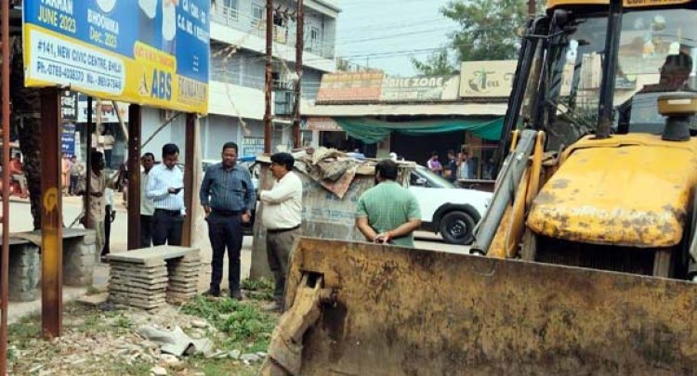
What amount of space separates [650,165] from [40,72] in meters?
4.36

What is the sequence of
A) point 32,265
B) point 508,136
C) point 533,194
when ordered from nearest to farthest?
point 533,194 < point 508,136 < point 32,265

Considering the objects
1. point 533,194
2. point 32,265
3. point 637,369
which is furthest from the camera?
point 32,265

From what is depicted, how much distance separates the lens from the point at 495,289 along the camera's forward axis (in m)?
3.47

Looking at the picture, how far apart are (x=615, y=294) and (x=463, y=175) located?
19591 millimetres

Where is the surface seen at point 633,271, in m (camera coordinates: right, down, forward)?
(1.52, 0.45, 3.78)

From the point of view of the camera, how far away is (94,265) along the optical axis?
9.05 metres

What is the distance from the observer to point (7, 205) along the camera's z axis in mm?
4203

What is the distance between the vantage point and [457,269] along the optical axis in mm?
3580

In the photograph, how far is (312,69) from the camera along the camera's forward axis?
126 ft

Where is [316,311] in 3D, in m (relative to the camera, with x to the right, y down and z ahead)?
(-0.17, 0.67, 3.85)

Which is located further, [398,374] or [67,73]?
[67,73]

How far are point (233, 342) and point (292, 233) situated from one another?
1.56 meters

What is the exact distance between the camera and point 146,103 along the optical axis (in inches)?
305

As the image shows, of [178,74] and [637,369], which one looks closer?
[637,369]

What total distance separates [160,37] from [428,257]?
5.51 m

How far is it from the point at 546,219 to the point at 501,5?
1474 inches

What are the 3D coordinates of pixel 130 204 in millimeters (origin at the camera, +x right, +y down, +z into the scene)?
(-2852, 219, 9273)

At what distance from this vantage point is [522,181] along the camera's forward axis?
432cm

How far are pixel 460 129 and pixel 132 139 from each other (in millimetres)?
15322

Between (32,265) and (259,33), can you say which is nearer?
(32,265)

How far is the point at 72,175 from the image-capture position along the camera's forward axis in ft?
70.7

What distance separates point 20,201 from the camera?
21.5m
